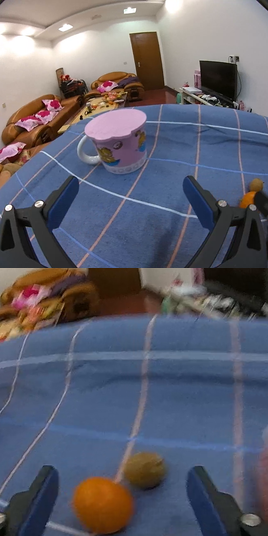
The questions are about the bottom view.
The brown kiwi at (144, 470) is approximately 28 millimetres in width.
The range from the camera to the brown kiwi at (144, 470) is 158 millimetres.
